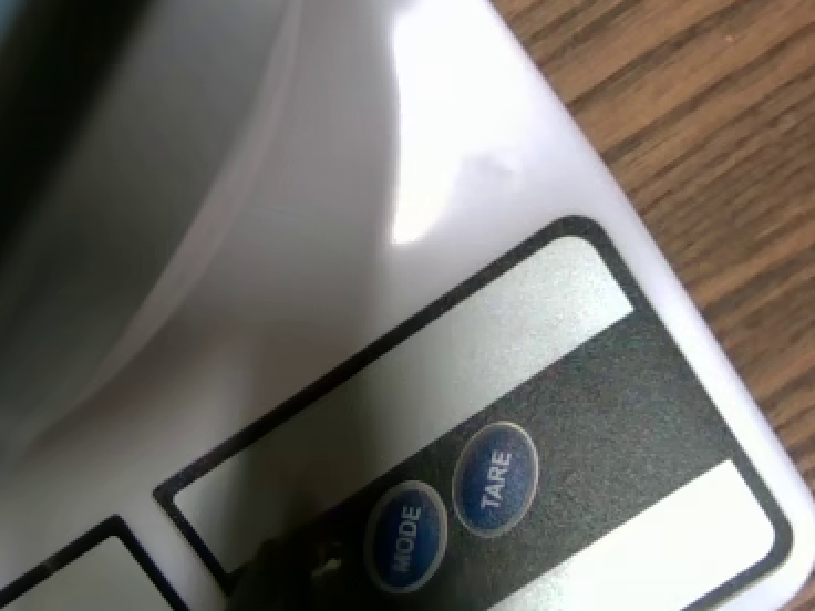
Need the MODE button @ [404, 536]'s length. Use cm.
1.5 centimetres
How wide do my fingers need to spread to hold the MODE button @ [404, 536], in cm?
1.0 centimetres
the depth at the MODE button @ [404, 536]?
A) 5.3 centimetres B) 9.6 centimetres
B
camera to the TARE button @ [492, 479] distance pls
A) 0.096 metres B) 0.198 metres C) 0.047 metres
A
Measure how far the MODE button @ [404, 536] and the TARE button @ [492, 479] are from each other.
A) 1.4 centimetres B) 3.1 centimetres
A
